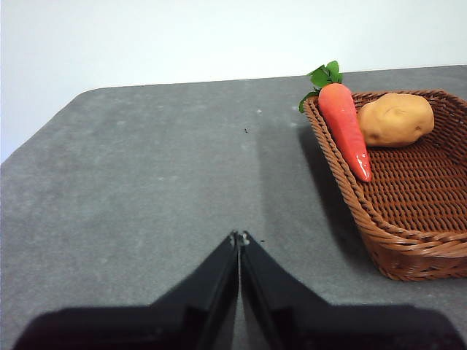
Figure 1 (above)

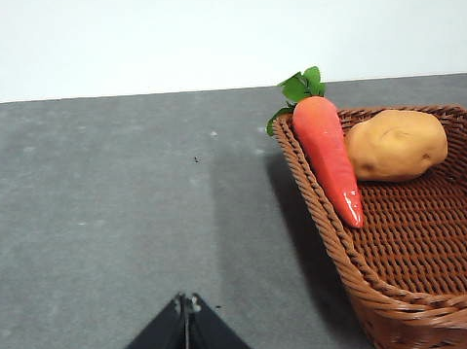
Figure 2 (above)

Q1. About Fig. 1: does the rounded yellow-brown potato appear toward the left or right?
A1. right

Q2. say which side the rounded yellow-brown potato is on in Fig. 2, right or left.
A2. right

